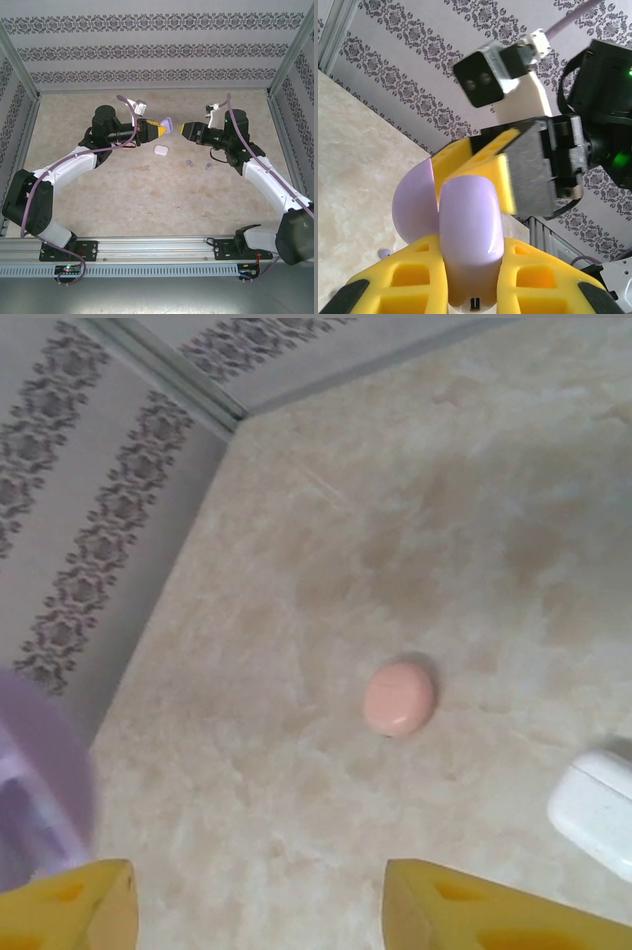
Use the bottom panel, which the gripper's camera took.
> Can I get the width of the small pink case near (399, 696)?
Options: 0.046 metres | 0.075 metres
0.046 metres
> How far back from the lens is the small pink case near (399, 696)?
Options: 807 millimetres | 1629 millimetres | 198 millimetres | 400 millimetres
400 millimetres
